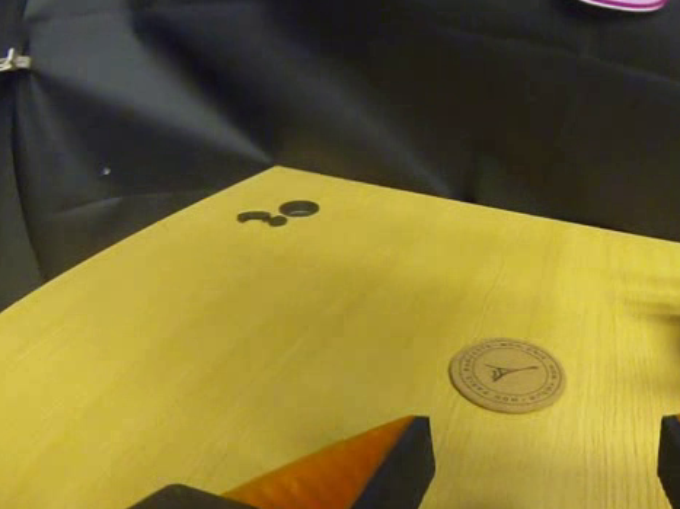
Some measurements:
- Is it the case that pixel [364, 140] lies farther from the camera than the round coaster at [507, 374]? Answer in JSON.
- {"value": true}
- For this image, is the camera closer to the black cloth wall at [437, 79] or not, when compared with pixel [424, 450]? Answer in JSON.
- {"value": false}
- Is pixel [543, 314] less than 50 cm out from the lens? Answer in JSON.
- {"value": true}
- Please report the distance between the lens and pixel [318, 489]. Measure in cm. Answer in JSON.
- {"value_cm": 11.2}
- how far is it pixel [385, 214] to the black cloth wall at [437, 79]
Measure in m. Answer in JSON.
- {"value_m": 0.204}
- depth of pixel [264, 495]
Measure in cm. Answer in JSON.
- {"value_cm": 11.1}
